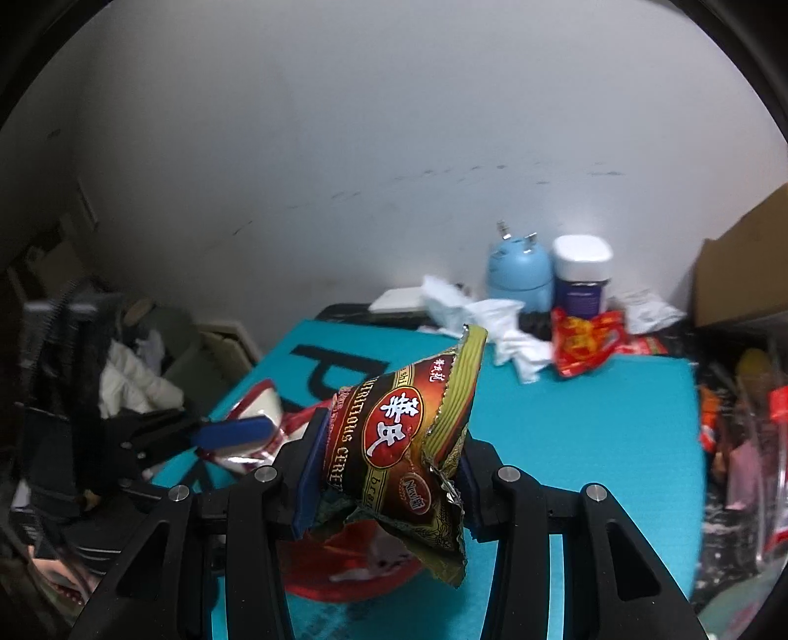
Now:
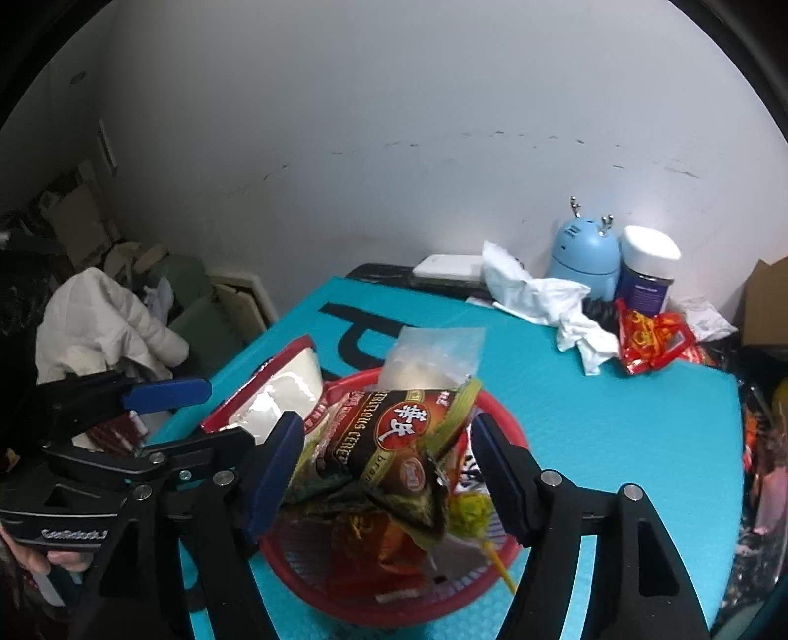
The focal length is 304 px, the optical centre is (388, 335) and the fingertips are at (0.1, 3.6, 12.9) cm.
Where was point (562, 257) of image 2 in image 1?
[494, 279]
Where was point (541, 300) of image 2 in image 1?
[477, 321]
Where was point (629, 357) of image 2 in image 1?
[566, 361]
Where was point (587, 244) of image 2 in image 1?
[516, 264]
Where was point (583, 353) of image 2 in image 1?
[518, 364]
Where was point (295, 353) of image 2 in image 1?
[258, 394]
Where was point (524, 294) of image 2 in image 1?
[462, 318]
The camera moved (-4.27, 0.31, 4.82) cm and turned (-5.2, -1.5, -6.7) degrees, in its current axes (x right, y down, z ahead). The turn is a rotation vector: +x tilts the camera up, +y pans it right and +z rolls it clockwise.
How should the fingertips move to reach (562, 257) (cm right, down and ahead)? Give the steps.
Match in image 1: (494, 279)
Lens distortion: too large to triangulate
Estimated depth ≈ 27.4 cm
Right of the camera ≈ 18.3 cm
Down from the camera ≈ -8.2 cm
From the fingertips = (right, down, depth) - fingertips = (18.3, -8.2, 27.4) - (0.1, 3.6, 12.9) = (18.2, -11.8, 14.5) cm
Between the fingers? no
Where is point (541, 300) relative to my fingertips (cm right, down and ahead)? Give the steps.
Match in image 1: (477, 321)
Lens distortion: too large to triangulate
Estimated depth ≈ 28.3 cm
Right of the camera ≈ 15.7 cm
Down from the camera ≈ -3.7 cm
From the fingertips = (right, down, depth) - fingertips = (15.7, -3.7, 28.3) - (0.1, 3.6, 12.9) = (15.6, -7.3, 15.4) cm
Between the fingers? no
